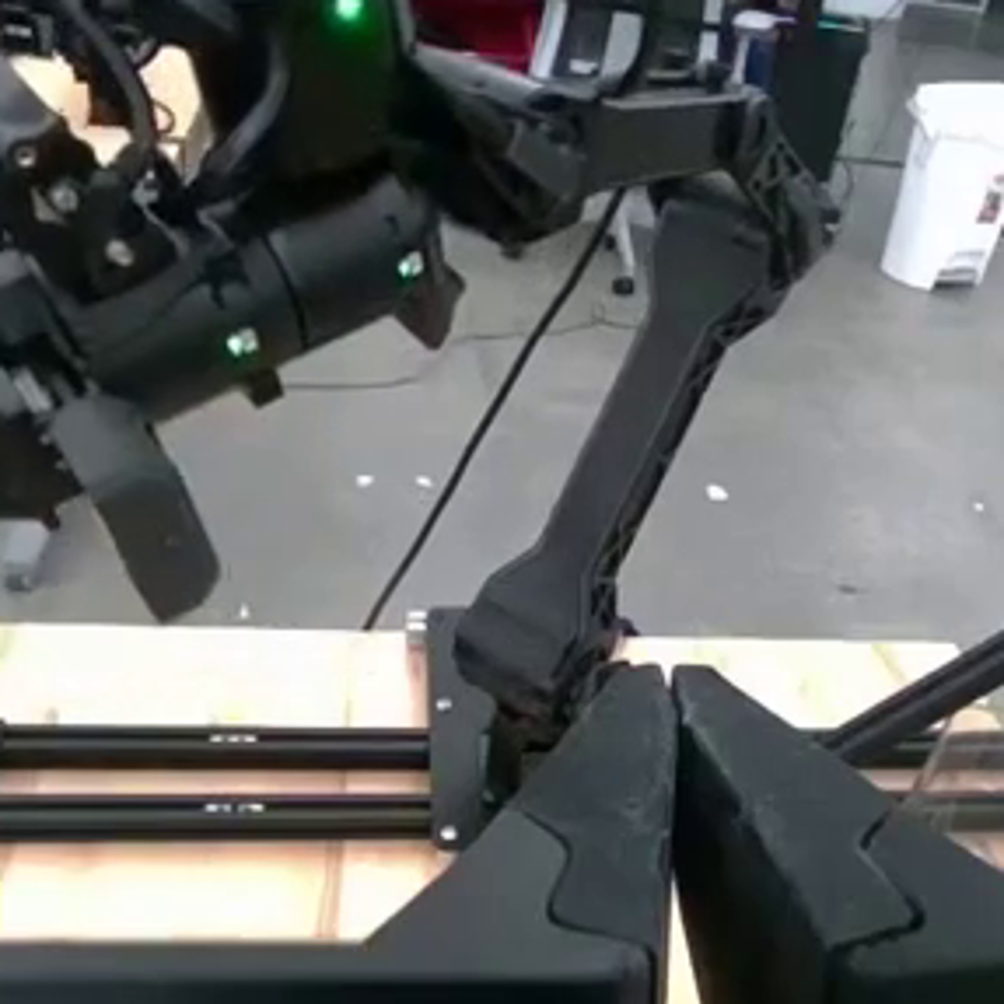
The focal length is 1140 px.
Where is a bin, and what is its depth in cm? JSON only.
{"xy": [977, 120], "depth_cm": 350.7}
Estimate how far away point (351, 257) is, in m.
0.344
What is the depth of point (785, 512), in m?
2.575
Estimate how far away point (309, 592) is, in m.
2.155
